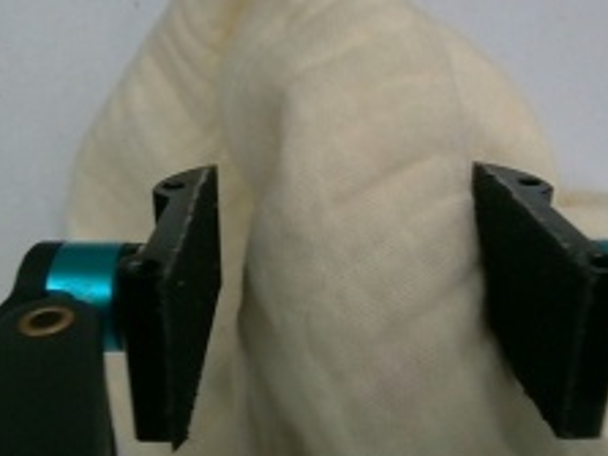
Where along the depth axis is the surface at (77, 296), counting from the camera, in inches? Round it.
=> Around 3 inches.
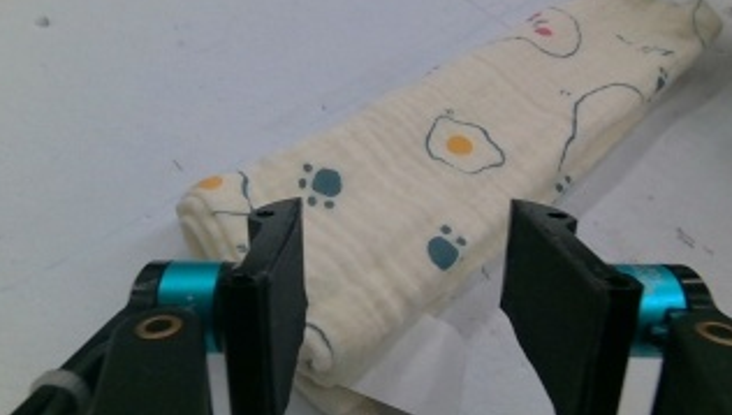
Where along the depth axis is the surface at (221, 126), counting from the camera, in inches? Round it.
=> Around 8 inches.
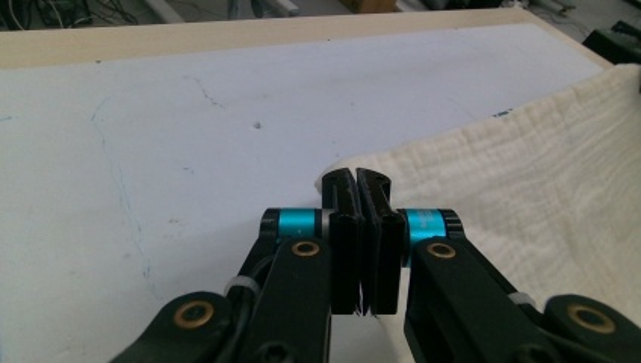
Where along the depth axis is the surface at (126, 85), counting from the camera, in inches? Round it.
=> Around 9 inches.
